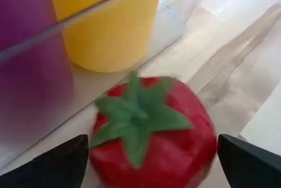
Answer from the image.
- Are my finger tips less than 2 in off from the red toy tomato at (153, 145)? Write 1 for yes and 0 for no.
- 1
